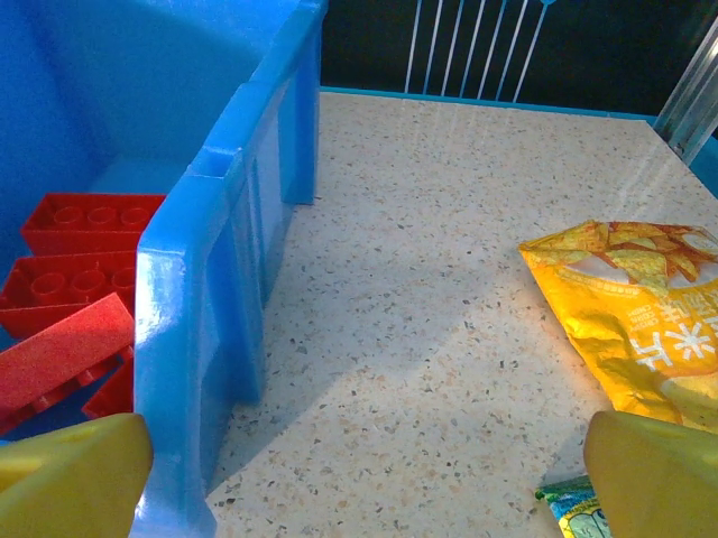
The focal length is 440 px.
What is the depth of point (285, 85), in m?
0.153
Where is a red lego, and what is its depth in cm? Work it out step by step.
Position in the image: (68, 355)
Opposite edges: (41, 332), (75, 390)
Apparent span = sqrt((75 - 41)**2 + (390 - 332)**2) = 67 px
Actual span ~ 2.4 cm
Distance = focal length * actual span / apparent span = 440 * 2.4 / 67 = 15.8 cm
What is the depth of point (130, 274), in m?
0.198
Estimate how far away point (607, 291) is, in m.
0.214
